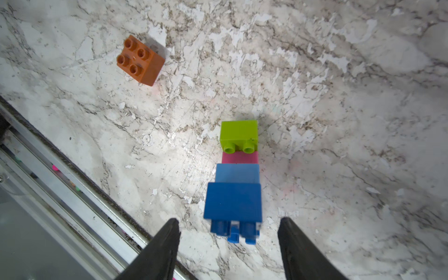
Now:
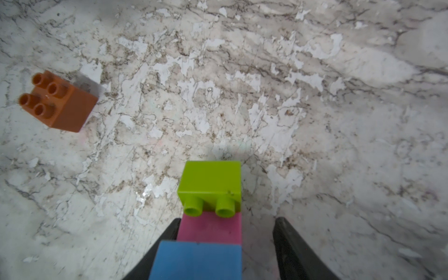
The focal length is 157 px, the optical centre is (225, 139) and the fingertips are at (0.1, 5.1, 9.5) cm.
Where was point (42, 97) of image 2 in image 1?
[130, 57]
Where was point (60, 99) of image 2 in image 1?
[144, 61]
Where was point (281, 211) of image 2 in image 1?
[294, 157]
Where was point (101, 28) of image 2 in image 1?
out of view
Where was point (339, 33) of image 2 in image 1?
[375, 19]
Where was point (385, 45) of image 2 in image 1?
[413, 35]
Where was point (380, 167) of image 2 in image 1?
[372, 136]
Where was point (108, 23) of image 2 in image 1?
out of view
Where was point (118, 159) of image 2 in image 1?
[183, 110]
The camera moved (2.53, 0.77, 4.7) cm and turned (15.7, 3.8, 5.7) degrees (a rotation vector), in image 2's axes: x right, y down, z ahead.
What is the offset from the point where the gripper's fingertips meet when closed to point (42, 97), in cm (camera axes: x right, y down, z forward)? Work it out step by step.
Match in image 1: (130, 57)
Lens distortion: small
Without the rotation = (130, 57) rotated by (-15.7, -3.8, -5.7) degrees = (119, 113)
Shift in x = 119 - 42 = 77 px
Pixels from centre = 119 - 225 = -106 px
Depth = (focal length × move right - pixels from centre × move ahead) / shift = (157 × 2.53 - (-106) × 4.7) / 77 = (397.21 - (-498.2)) / 77 = 895.41 / 77 = 11.6 cm
Right of the camera ≈ -13.5 cm
Down from the camera ≈ -2.9 cm
From the fingertips = (right, down, depth) - fingertips = (-13.5, -2.9, 11.6) - (0.1, 5.1, 9.5) = (-13.6, -8.0, 2.1) cm
Between the fingers? no
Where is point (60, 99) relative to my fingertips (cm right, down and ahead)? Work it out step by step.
Match in image 1: (144, 61)
Lens distortion: small
Without the rotation = (144, 61) rotated by (-15.7, -3.8, -5.7) degrees = (133, 116)
Shift in x = 133 - 60 = 73 px
Pixels from centre = 133 - 225 = -92 px
Depth = (focal length × move right - pixels from centre × move ahead) / shift = (157 × 2.53 - (-92) × 4.7) / 73 = (397.21 - (-432.4)) / 73 = 829.61 / 73 = 11.4 cm
Right of the camera ≈ -12.0 cm
Down from the camera ≈ -2.7 cm
From the fingertips = (right, down, depth) - fingertips = (-12.0, -2.7, 11.4) - (0.1, 5.1, 9.5) = (-12.1, -7.8, 1.9) cm
Between the fingers? no
